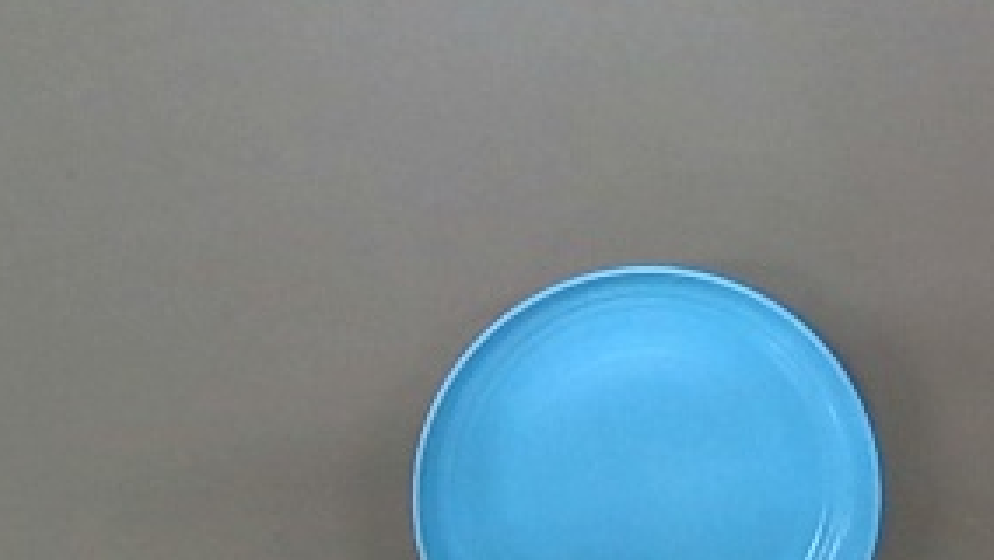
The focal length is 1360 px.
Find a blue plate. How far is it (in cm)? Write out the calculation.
Pixel: (649, 453)
Opposite edges: (414, 497), (880, 497)
Size in the image = 880 - 414 = 466 px
Physical size ~ 19.7 cm
Depth = focal length * physical size / size in the image = 1360 * 19.7 / 466 = 57.5 cm
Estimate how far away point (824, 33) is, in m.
0.592
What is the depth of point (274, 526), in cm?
59.2
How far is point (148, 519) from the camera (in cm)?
59.0
